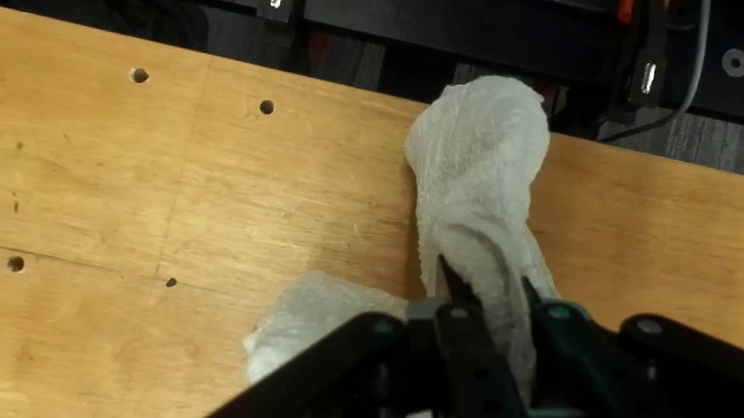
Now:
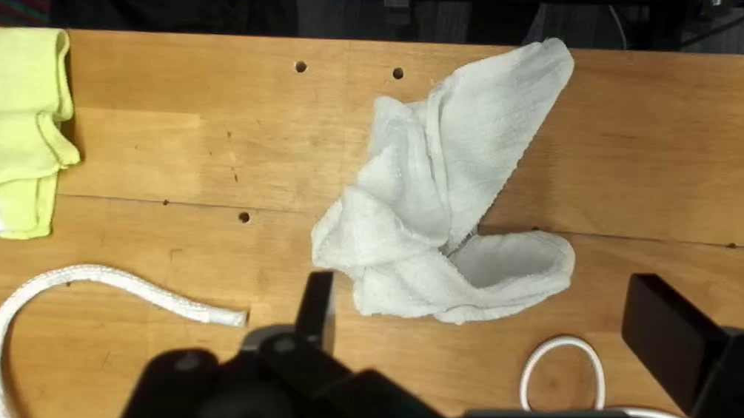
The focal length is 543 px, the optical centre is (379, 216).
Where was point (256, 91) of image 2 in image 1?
[72, 96]
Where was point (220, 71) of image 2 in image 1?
[26, 61]
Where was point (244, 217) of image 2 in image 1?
[16, 264]
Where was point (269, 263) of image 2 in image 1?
[38, 334]
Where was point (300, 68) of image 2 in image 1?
[139, 77]
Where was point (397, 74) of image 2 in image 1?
[265, 107]
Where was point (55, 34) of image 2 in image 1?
out of view
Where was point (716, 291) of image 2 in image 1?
out of view
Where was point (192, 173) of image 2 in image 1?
out of view
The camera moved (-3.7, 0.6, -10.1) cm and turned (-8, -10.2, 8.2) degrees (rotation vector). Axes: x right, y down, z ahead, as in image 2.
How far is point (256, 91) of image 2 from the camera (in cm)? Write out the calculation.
In image 1: (72, 96)
Lens distortion: small
Without the rotation = (72, 96) rotated by (8, 10.2, -8.2) degrees = (163, 64)
Shift in x = 163 − 256 = -93 px
Pixels from centre = 163 − 379 = -216 px
Depth = (focal length × move right − pixels from centre × move ahead) / shift = (543 × (-3.7) − (-216) × (-10.1)) / (-93) = (-2009.1 − 2181.6) / (-93) = -4190.7 / (-93) = 45.1 cm
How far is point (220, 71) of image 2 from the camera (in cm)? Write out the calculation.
In image 1: (26, 61)
Lens distortion: small
Without the rotation = (26, 61) rotated by (8, 10.2, -8.2) degrees = (117, 38)
Shift in x = 117 − 220 = -103 px
Pixels from centre = 117 − 379 = -262 px
Depth = (focal length × move right − pixels from centre × move ahead) / shift = (543 × (-3.7) − (-262) × (-10.1)) / (-103) = (-2009.1 − 2646.2) / (-103) = -4655.3 / (-103) = 45.2 cm
